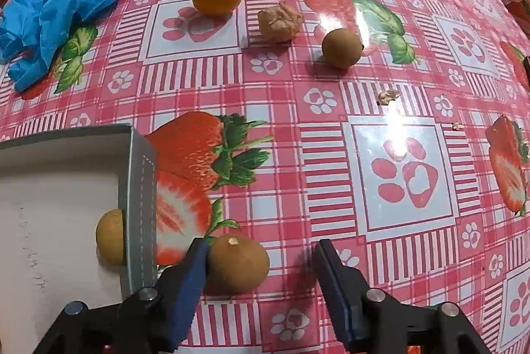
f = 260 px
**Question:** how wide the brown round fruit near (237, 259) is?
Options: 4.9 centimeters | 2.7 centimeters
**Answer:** 2.7 centimeters

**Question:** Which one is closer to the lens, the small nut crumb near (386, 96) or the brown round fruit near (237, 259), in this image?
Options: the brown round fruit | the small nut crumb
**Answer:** the brown round fruit

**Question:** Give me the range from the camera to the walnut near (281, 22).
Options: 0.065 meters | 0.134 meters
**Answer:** 0.134 meters

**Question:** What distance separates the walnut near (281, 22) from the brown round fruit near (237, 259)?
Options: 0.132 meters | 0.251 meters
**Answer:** 0.132 meters

